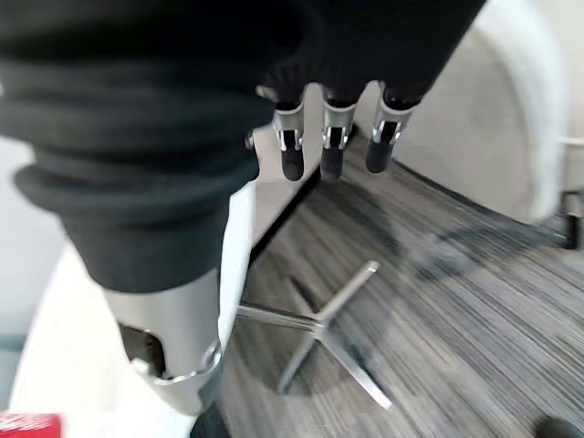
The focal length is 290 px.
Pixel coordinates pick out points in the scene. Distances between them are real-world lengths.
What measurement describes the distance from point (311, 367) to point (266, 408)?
17.8 centimetres

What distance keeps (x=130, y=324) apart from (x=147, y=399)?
19.4cm

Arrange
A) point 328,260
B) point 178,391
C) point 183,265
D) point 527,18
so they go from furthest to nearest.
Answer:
point 328,260, point 527,18, point 178,391, point 183,265

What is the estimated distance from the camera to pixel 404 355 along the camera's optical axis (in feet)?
2.017

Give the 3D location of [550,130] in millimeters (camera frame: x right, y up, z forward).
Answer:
(240, 91, 250)

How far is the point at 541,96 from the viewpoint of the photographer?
0.741ft

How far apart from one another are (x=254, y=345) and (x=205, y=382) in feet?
2.746

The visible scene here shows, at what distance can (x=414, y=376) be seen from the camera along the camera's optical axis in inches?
23.22

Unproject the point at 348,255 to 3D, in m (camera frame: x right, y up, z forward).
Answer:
(0.191, -0.063, 0.792)

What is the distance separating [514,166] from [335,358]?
0.554m

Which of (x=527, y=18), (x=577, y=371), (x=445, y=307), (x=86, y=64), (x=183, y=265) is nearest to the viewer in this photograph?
(x=86, y=64)

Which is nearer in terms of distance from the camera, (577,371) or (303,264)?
(577,371)

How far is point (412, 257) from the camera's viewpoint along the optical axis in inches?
26.87

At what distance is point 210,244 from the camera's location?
6.8 cm

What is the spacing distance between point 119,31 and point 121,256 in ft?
0.138

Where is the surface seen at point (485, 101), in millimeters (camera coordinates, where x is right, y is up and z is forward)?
(193, 122, 266)

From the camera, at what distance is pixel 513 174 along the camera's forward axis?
339 mm

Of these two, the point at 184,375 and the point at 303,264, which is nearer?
the point at 184,375

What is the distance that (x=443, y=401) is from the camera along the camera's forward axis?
0.546 metres

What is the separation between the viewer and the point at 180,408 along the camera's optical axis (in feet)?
0.349

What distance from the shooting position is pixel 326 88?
0.256ft

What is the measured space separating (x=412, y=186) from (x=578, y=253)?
1.135ft
